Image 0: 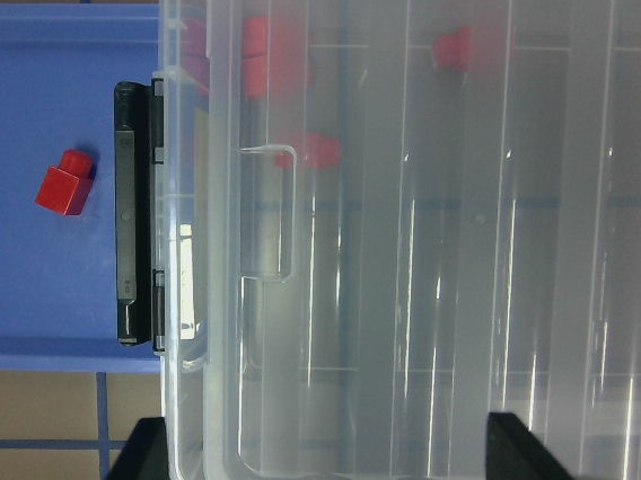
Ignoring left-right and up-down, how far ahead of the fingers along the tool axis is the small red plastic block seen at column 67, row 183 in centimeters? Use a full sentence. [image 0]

The approach-axis offset between the TCP and the small red plastic block seen at column 67, row 183 is 31.3 centimeters.

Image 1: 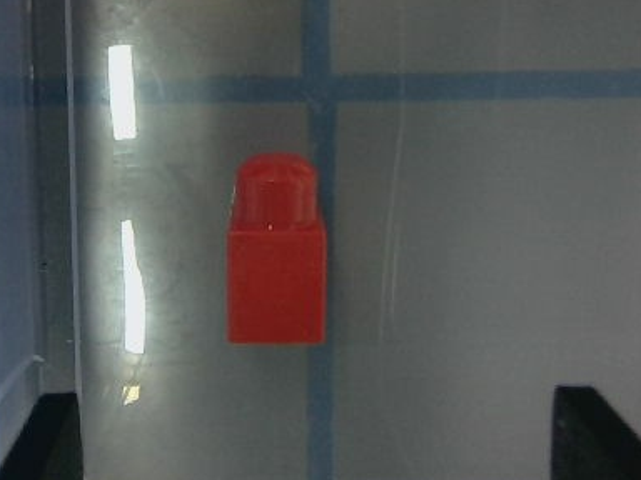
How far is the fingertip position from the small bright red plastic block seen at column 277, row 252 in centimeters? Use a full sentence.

The small bright red plastic block seen at column 277, row 252 lies roughly 8.4 centimeters from the fingertips.

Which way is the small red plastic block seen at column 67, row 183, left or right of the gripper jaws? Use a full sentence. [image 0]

Compared with the jaws, the small red plastic block seen at column 67, row 183 is off to the left.

